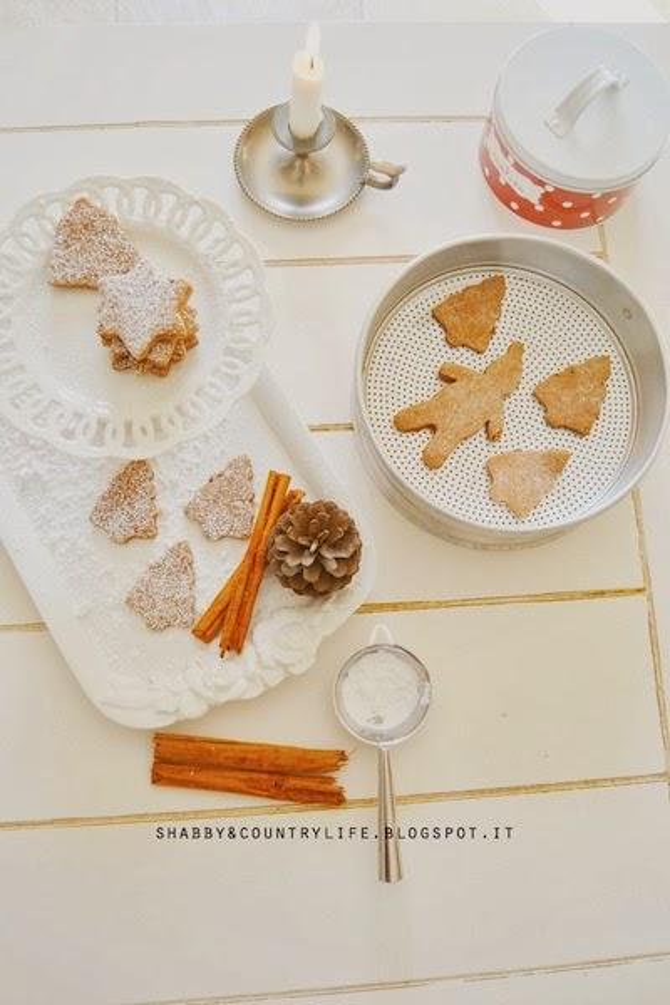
Operator: Tell me the actual length of the cinnamon stick located at x=245, y=756. Tell me briefly.
Robot: It comes to about 97 mm.
Operator: Tell me the width of the pine cone located at x=315, y=548 in the real world. Tell me briefly.
Robot: Best guess: 47 mm.
Operator: Give the true size of the silver candlestick holder located at x=307, y=166 along its longest axis. Tell me briefly.
Robot: I'd say 92 mm.
Operator: Measure the width of the white candle located at x=307, y=87 from the image. Tell me briefly.
Robot: About 16 mm.
Operator: What is the depth value of the pine cone located at x=315, y=548? Tell me briefly.
Robot: I'd say 797 mm.
Operator: Width of the cinnamon stick located at x=245, y=756 please. Tell me briefly.
Robot: My estimate is 14 mm.
